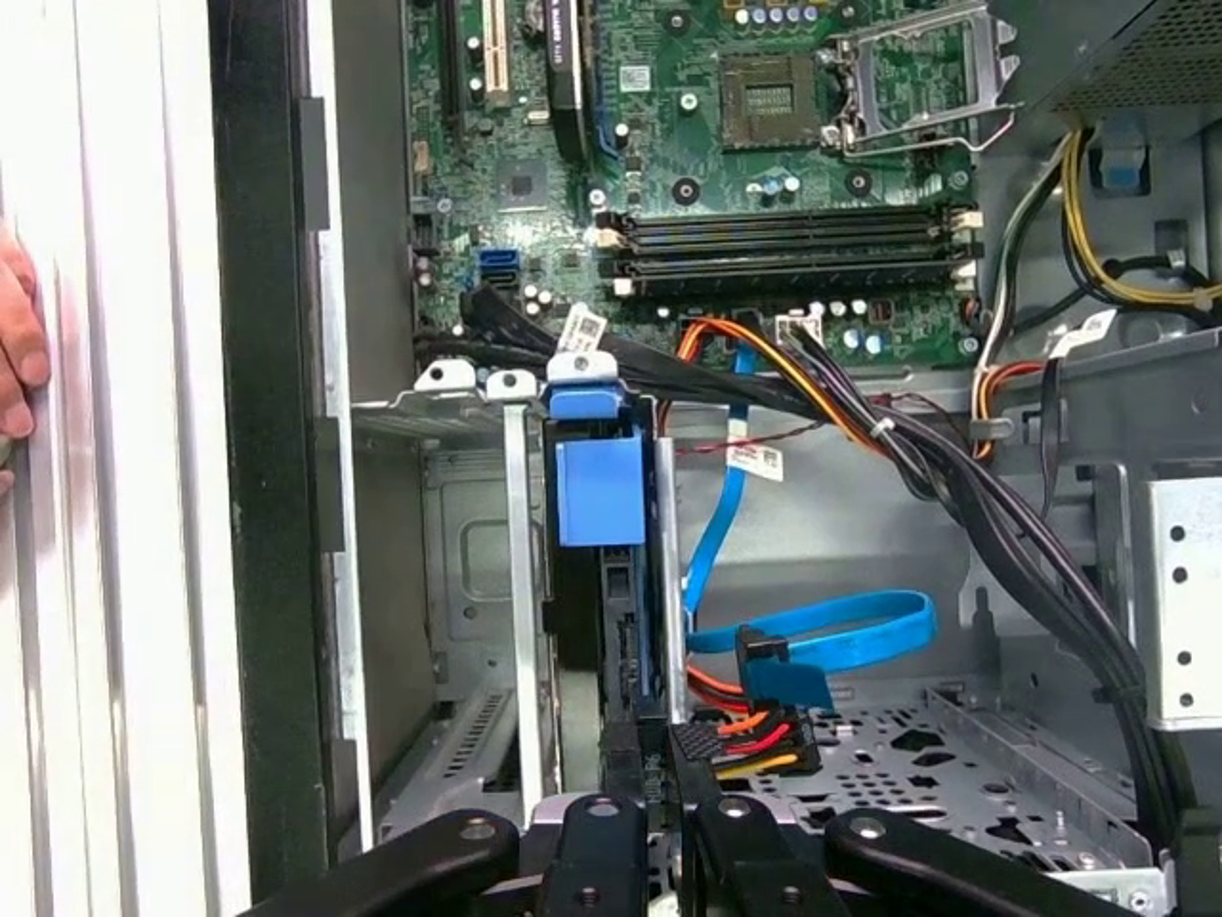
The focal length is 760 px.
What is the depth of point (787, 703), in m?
0.205
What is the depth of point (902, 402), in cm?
33.3
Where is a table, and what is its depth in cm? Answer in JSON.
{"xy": [115, 575], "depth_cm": 35.2}
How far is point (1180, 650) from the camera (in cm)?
18.1
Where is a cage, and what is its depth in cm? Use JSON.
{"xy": [520, 633], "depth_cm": 19.1}
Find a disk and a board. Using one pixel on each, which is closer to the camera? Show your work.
Disk: at (596, 488), depth: about 18.8 cm
Board: at (764, 115), depth: about 32.8 cm
Comparison: 18.8 < 32.8
Closer: disk
